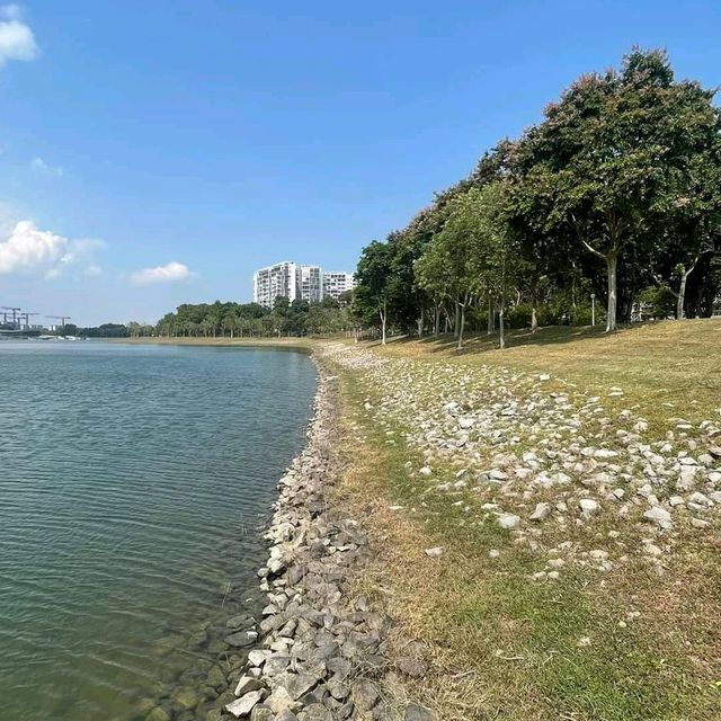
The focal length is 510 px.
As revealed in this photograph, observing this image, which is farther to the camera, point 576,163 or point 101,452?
point 576,163

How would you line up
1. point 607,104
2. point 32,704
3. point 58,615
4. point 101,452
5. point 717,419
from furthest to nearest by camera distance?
point 607,104
point 101,452
point 717,419
point 58,615
point 32,704

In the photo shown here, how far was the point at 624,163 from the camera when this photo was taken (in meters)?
30.7

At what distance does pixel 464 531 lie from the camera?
9117 millimetres

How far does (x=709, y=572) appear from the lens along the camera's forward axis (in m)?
6.62

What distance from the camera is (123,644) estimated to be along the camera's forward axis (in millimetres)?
7559

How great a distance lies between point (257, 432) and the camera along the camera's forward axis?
24.0 meters

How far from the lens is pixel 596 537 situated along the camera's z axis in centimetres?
793

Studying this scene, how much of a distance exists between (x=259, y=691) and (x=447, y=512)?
5.00m

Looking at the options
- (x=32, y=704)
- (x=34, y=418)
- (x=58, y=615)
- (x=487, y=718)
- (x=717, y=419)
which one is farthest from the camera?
(x=34, y=418)

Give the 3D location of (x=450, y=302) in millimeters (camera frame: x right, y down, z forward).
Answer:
(12142, -7866, 69625)

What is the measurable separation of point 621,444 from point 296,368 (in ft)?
181

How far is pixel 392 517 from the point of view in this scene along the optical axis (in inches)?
413

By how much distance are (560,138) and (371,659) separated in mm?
37884

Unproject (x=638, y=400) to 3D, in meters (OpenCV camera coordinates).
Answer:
(7.45, 1.07, 13.77)

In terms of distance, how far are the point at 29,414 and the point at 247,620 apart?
88.8 feet

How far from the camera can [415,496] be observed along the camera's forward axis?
11438 mm

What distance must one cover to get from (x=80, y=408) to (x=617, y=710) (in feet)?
109

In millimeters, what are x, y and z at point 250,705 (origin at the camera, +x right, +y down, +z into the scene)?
(-1291, 4058, 6035)

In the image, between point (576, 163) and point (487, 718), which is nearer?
point (487, 718)

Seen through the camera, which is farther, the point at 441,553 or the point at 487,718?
the point at 441,553

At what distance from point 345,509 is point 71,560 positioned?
567 centimetres

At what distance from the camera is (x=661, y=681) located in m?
5.14
